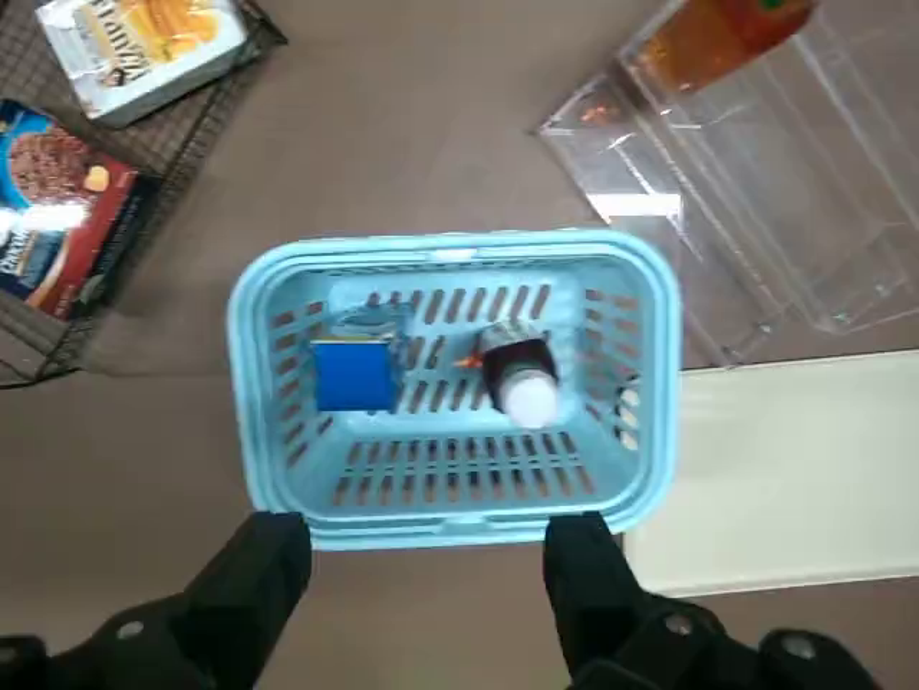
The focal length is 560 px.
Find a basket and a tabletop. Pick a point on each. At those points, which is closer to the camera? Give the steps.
Basket: pixel (460, 536), depth ≈ 42.2 cm
Tabletop: pixel (418, 611), depth ≈ 63.7 cm
Compare the depths: 42.2 < 63.7
Closer: basket
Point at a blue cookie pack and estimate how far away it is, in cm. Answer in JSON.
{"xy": [355, 374], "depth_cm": 40.2}
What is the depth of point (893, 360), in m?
0.59
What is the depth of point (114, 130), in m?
0.53
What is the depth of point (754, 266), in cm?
56.9
